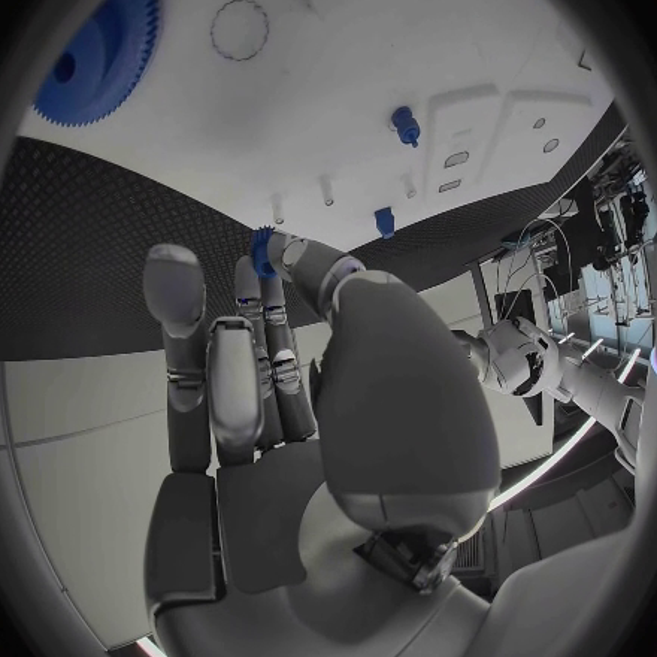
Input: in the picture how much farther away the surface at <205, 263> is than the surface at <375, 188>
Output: 37 millimetres
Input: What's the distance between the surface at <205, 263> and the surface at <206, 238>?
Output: 50 millimetres
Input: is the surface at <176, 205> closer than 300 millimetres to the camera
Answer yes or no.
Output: Yes
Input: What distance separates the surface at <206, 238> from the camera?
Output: 171 millimetres
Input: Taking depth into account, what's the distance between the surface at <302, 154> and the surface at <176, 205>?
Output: 101 millimetres
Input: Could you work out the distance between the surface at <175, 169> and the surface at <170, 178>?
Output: 8 millimetres
